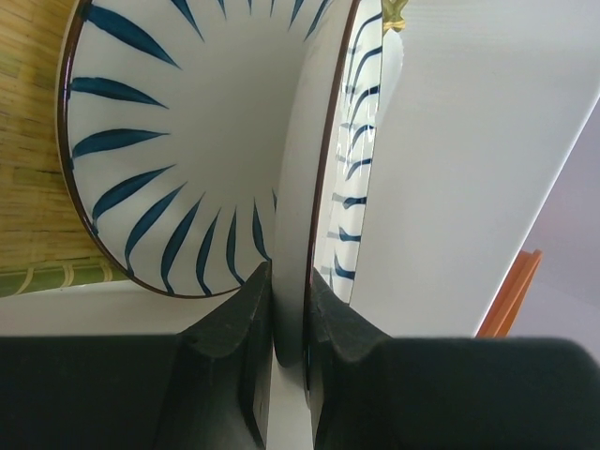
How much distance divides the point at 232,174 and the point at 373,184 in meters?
0.14

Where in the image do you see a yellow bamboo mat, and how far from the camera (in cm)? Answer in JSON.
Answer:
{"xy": [28, 141], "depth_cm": 12.6}

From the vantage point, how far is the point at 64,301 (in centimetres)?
16.4

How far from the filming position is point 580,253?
0.66 metres

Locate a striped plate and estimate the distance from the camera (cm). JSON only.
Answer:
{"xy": [360, 141], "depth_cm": 21.8}

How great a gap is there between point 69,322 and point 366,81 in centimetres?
18.8

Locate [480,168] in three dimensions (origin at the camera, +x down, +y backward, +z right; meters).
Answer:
(-0.043, -0.259, 0.133)

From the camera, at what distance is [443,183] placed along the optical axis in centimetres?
27.2

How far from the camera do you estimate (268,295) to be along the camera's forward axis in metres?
0.11

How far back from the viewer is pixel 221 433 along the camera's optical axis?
0.06 metres

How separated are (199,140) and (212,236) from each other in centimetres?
5.5

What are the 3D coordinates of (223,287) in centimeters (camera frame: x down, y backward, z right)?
(3.5, -22.1, -4.2)

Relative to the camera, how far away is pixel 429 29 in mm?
268

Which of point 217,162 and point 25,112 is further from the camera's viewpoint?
point 217,162

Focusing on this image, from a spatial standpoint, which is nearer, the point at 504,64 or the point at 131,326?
the point at 131,326

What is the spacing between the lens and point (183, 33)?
0.478ft

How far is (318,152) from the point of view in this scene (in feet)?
0.33

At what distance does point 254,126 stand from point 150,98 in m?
0.06

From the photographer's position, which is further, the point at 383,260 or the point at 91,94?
the point at 383,260
